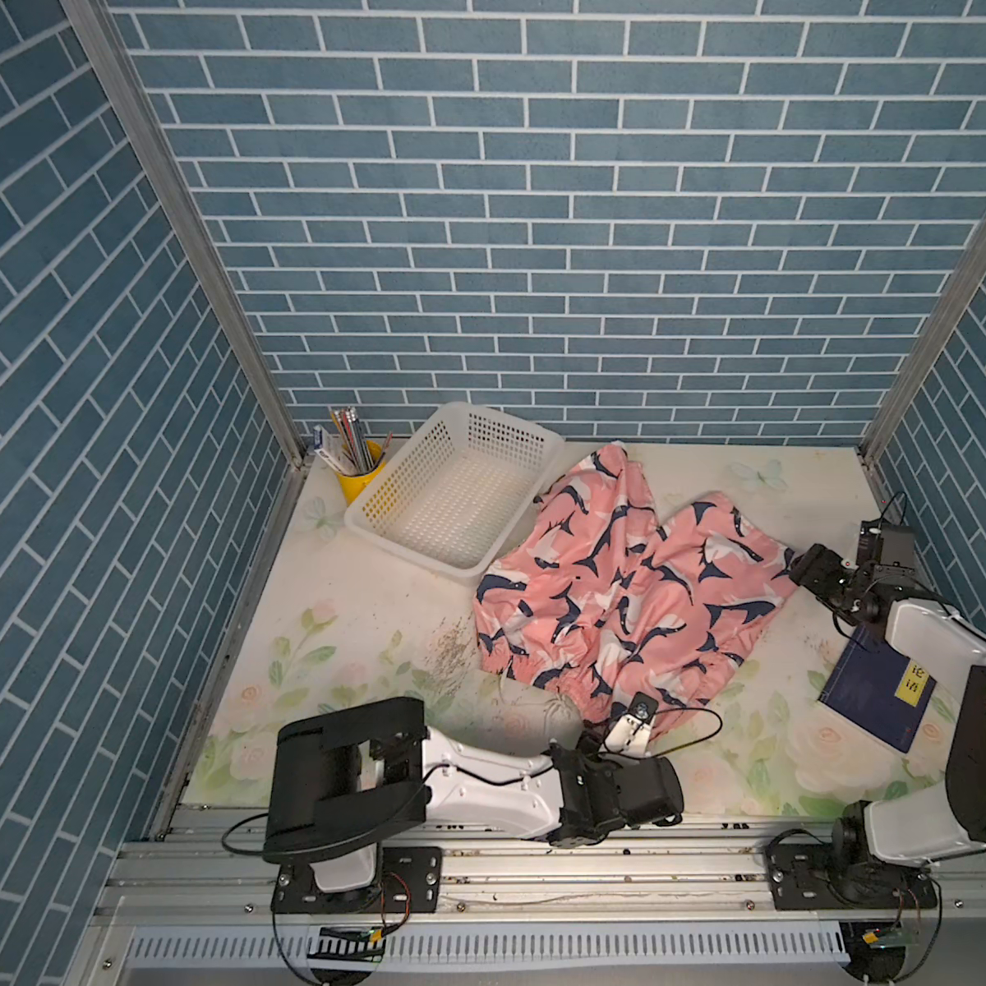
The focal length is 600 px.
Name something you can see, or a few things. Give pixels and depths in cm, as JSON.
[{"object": "striped pencil bundle", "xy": [361, 456], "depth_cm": 106.9}, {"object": "yellow metal pencil cup", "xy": [351, 485], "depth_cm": 106.4}]
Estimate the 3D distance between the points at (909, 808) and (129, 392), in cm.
102.3
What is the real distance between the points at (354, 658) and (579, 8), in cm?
92.5
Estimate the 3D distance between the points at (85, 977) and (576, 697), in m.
0.654
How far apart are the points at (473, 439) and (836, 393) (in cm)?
71.2
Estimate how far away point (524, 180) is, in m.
0.863
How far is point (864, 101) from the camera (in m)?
0.791
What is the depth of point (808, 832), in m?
0.748
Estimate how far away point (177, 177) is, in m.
0.844
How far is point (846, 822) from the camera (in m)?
0.688
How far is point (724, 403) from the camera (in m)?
1.165
